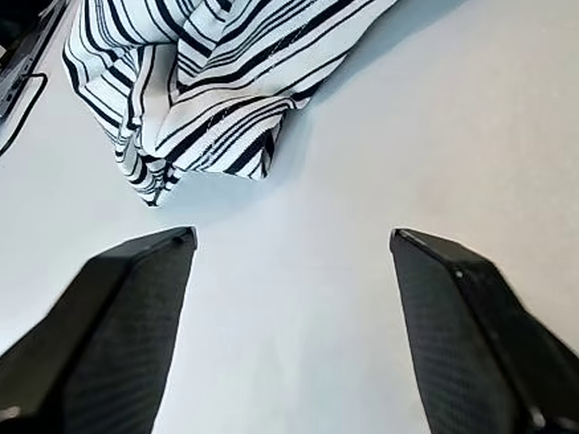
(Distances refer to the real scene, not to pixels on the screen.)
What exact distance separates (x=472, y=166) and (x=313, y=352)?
0.260 feet

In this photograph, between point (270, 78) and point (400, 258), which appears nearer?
point (400, 258)

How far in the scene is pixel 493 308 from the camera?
60 millimetres

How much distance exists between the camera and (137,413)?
0.233 feet

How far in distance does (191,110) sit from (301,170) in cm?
6.9

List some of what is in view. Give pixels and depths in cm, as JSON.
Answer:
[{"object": "shirt", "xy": [248, 29], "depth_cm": 19.7}]

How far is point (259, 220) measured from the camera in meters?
0.170

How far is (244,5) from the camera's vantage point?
19.3cm

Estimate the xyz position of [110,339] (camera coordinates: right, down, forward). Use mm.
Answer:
(-27, 19, 62)

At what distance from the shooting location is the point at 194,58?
212 mm

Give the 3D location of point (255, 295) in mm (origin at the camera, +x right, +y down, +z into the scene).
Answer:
(-13, 30, 154)

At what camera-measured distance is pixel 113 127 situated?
0.237 m

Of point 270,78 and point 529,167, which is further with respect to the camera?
point 270,78

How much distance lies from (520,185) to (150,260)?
0.342 ft

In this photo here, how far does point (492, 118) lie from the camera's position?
0.130m

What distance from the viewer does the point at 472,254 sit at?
0.075 metres

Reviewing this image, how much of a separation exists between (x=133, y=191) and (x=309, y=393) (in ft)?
0.577
